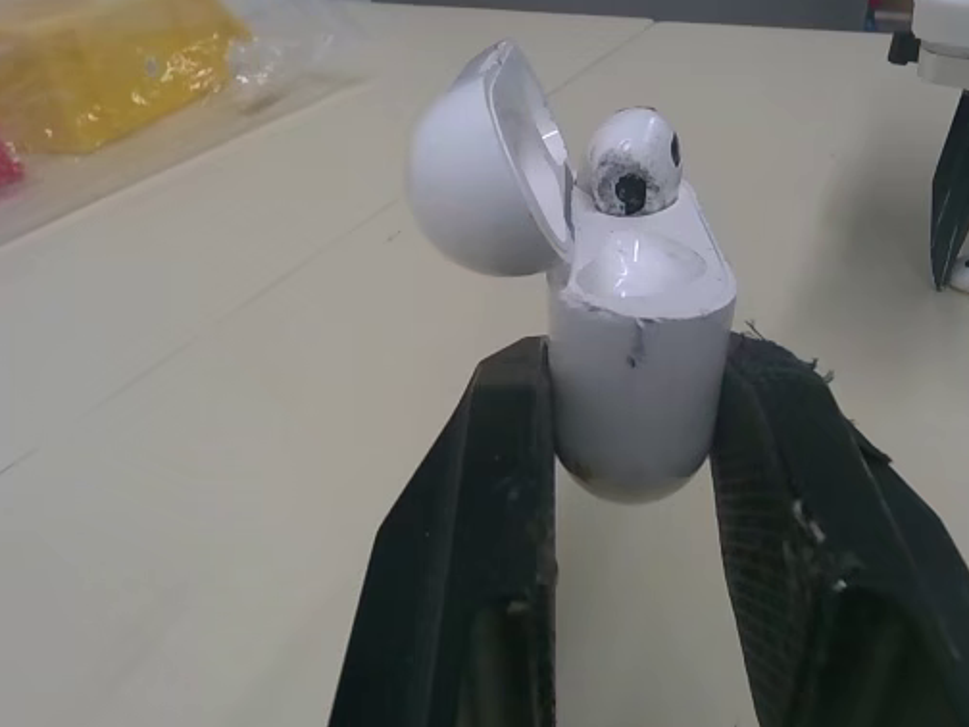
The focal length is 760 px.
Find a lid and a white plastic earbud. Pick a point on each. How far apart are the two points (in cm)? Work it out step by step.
Lid: pixel (487, 177), depth ≈ 7.4 cm
White plastic earbud: pixel (633, 166), depth ≈ 8.2 cm
Gap in the image plane ≈ 1.5 cm
Depth gap = 8.2 − 7.4 = 0.8 cm
Distance = √(gap in the image plane² + depth gap²) = √(1.5² + 0.8²) = 1.7 cm
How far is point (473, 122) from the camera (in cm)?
7.5
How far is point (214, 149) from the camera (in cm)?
44.7
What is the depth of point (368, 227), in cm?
35.1
